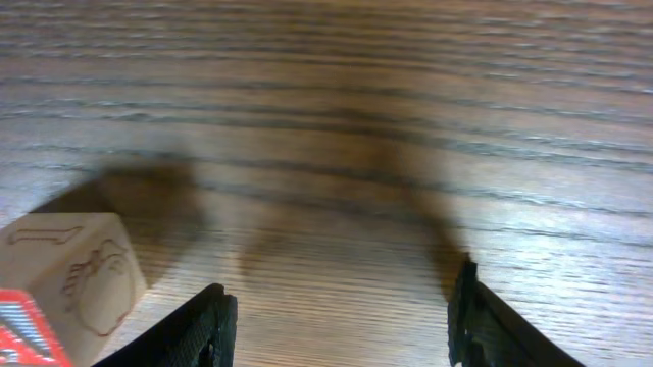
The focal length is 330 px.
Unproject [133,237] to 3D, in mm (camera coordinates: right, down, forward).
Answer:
(-56, 16, 97)

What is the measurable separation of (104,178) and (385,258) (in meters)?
0.080

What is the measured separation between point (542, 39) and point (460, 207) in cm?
4.1

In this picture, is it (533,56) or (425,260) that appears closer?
(533,56)

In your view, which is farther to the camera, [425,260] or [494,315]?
[425,260]

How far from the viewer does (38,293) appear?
2.76 inches

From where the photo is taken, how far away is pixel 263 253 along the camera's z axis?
0.096 m

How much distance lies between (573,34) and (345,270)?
0.077 meters

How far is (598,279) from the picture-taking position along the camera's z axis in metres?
0.091

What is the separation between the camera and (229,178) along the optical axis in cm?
8.6

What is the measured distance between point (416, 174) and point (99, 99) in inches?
3.11

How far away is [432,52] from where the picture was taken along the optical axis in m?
0.069

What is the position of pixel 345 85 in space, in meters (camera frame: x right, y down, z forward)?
(0.005, -0.022, 0.073)

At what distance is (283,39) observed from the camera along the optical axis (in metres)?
0.070

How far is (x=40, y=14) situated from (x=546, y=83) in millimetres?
110

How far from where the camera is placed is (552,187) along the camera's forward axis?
0.080 meters

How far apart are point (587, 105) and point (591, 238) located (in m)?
0.036

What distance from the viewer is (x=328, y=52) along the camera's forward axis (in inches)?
2.77

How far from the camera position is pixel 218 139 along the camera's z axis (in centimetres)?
8.1

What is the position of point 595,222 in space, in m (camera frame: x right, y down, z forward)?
(0.069, 0.010, 0.083)

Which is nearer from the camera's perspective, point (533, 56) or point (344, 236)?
point (533, 56)
